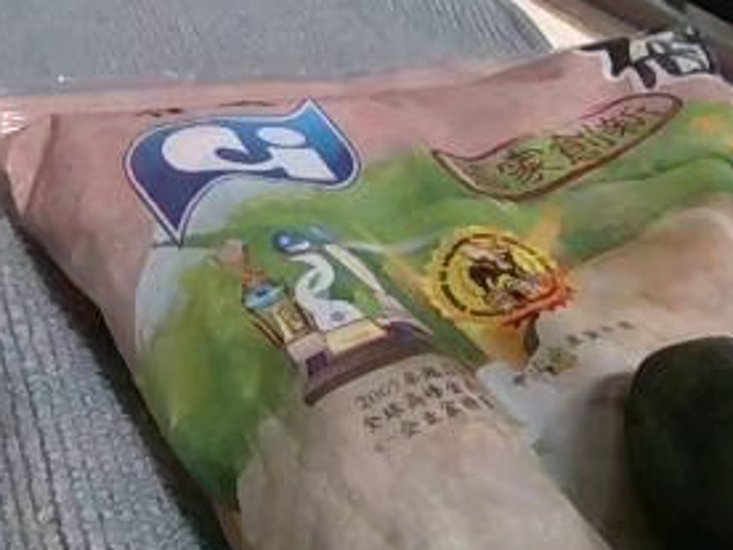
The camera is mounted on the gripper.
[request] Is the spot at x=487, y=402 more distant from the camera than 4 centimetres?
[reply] yes
